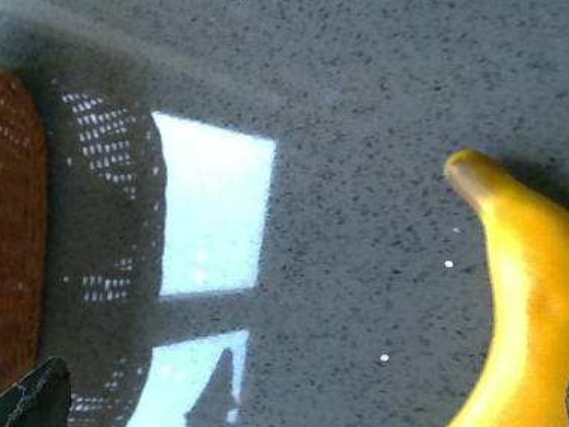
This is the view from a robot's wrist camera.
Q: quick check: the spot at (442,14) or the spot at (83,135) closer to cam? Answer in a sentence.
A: The spot at (442,14) is nearer.
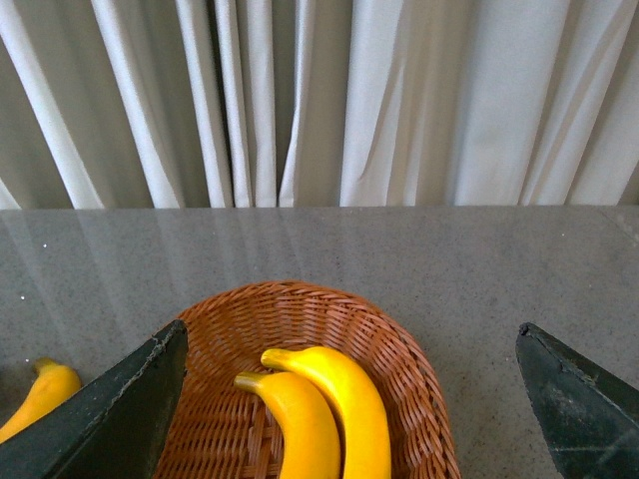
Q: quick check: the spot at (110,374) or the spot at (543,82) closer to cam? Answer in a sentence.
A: The spot at (110,374) is nearer.
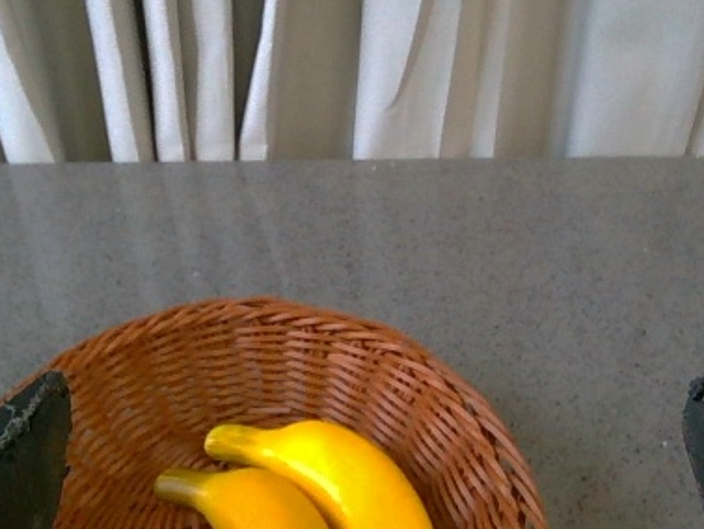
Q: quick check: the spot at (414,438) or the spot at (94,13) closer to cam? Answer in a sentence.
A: The spot at (414,438) is nearer.
